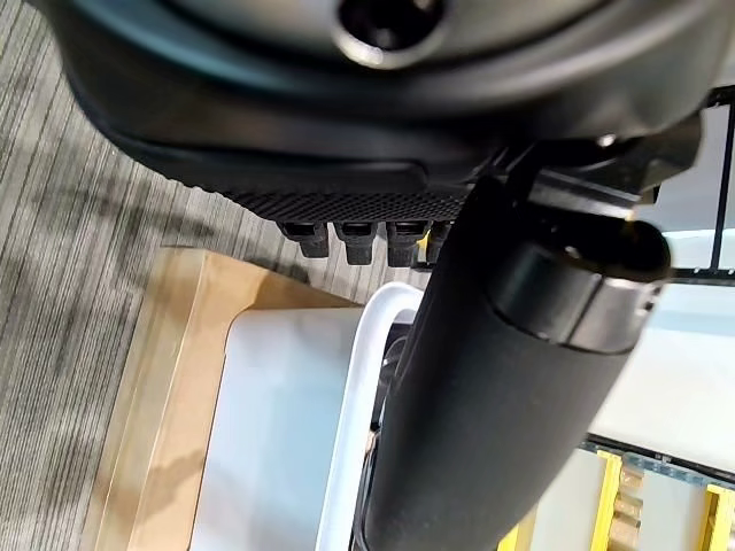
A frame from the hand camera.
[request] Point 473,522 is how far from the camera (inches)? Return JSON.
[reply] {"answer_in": 3.7}
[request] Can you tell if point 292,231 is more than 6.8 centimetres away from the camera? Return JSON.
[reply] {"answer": true}
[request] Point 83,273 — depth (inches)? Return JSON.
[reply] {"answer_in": 20.6}
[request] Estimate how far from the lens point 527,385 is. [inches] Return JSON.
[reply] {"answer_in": 2.8}
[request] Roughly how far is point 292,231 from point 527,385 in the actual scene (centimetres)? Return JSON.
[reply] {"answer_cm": 10.4}
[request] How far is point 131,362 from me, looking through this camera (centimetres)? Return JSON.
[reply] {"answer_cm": 57.6}
